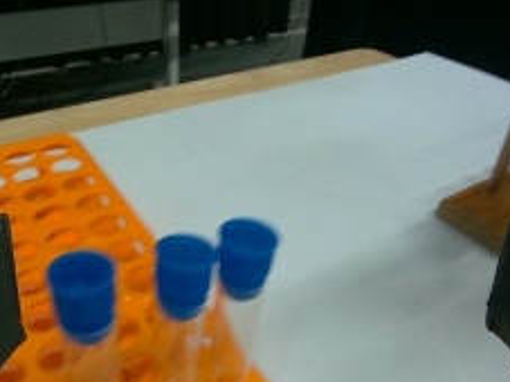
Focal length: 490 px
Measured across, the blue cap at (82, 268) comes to 0.5 inches.
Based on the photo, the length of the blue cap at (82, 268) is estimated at 0.8 inches.
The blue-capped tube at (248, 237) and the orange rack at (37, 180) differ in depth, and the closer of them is the blue-capped tube.
